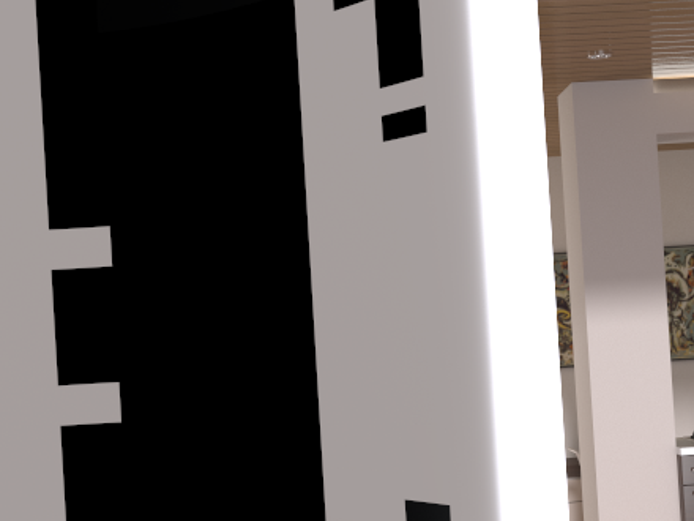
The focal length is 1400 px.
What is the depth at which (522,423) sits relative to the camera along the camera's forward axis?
3.25 meters

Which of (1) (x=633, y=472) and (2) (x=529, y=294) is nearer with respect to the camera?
(2) (x=529, y=294)

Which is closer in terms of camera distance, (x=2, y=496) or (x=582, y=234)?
(x=2, y=496)

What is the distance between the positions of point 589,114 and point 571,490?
10.5 feet

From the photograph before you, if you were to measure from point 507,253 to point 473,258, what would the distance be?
0.08 meters

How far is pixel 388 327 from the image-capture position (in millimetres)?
3257

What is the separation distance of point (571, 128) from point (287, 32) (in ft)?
12.4

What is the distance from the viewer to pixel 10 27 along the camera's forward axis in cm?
327

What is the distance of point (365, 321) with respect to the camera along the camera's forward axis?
3.26 metres

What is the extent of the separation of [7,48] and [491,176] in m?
1.15

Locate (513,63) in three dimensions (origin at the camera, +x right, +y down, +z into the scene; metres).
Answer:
(0.40, -0.46, 3.32)

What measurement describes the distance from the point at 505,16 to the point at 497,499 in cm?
113

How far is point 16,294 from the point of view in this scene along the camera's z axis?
3242 millimetres

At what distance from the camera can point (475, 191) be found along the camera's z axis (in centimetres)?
328

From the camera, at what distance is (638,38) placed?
5820 mm

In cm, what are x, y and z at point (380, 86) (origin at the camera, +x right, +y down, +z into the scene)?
(8, -41, 329)

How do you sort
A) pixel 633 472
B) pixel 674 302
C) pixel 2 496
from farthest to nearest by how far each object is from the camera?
pixel 674 302 → pixel 633 472 → pixel 2 496

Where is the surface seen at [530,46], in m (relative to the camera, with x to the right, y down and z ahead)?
(0.44, -0.51, 3.33)

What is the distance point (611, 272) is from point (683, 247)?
3.15 meters

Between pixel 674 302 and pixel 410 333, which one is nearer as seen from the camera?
pixel 410 333

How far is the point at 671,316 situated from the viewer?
968cm

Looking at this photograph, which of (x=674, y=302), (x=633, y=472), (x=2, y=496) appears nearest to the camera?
(x=2, y=496)

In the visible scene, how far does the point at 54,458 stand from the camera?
3222 mm
